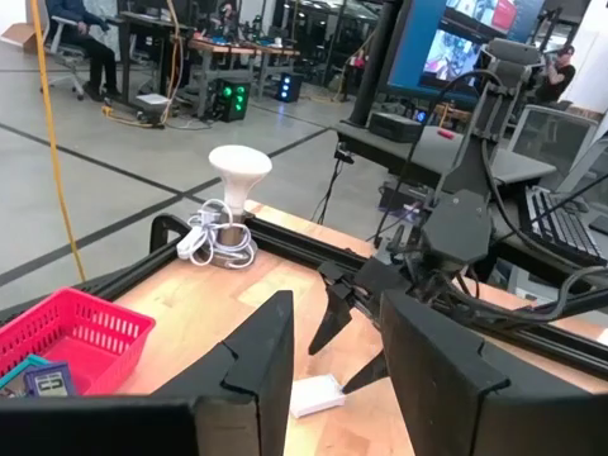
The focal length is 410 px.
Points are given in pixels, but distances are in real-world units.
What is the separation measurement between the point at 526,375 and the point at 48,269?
2112mm

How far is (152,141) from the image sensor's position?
3.644 meters

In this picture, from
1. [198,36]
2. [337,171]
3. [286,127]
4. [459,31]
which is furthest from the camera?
[286,127]

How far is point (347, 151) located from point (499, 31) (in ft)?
1.784

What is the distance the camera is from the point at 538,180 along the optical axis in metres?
1.243

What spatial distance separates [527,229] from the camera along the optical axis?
0.833 meters

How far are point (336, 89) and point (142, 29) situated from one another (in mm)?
2689

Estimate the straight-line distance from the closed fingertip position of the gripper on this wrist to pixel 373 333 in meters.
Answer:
0.493

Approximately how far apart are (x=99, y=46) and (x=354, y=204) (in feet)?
9.886

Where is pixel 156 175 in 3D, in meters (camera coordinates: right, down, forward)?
(-1.083, -0.385, 2.988)

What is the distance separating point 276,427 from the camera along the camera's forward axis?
77 mm

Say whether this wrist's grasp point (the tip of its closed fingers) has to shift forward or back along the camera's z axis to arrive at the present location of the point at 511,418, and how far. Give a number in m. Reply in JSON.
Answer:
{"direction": "back", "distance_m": 0.058}

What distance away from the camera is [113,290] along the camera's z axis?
1.670 ft

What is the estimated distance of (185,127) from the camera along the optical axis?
13.862 ft

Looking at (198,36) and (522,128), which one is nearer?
(522,128)

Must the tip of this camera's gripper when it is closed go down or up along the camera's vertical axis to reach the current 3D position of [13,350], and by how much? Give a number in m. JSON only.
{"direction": "down", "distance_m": 0.094}

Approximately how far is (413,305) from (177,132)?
13.930ft

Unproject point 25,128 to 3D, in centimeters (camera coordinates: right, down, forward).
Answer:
(-223.5, -79.9, 323.6)

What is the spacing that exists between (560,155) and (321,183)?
1.785m

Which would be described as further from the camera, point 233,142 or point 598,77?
point 598,77

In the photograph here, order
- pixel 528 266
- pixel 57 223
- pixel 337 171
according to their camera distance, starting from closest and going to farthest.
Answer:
pixel 528 266 → pixel 337 171 → pixel 57 223

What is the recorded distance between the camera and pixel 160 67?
165.49 inches

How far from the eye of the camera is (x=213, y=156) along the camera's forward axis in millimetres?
594

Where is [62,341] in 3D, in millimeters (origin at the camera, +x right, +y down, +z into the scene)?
(-259, 122, 431)

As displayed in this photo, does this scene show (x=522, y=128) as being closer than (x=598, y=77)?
Yes

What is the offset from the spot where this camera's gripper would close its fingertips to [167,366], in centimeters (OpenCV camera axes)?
(-15.7, 13.1, 33.3)

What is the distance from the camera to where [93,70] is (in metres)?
4.166
